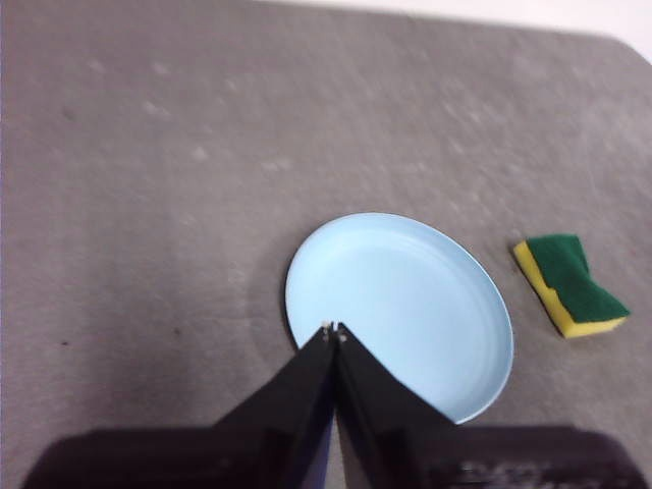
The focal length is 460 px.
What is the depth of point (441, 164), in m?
0.572
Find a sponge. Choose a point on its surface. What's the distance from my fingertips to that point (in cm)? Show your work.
Where the fingertips would meet: at (333, 338), depth: about 13.3 cm
Sponge: at (583, 310), depth: about 43.7 cm
Forward = object depth - fingertip depth = 43.7 - 13.3 = 30.4 cm
Right of the fingertips: about 23.4 cm
Down from the fingertips: about 3.4 cm
Total distance = sqrt(forward^2 + right^2 + down^2) = sqrt(30.4^2 + 23.4^2 + 3.4^2) = 38.5 cm
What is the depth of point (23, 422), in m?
0.291
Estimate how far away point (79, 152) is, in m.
0.431
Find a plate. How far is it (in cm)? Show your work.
Position in the image: (383, 274)
Opposite edges: (297, 254), (511, 357)
Apparent size = sqrt((511 - 297)^2 + (357 - 254)^2) = 237 px
Real size: about 20.6 cm
Distance = focal length * real size / apparent size = 460 * 20.6 / 237 = 40.0 cm
